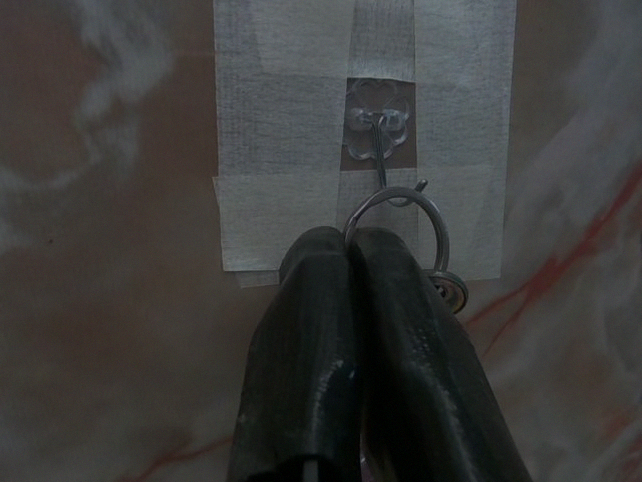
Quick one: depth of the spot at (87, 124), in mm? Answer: 87 mm
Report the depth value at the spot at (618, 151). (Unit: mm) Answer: 134 mm
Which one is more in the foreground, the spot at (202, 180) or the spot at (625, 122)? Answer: the spot at (202, 180)
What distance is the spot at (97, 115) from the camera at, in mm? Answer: 88 mm
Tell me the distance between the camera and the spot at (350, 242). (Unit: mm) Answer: 108 mm
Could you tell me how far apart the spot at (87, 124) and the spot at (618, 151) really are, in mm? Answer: 158 mm
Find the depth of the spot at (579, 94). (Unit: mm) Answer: 122 mm
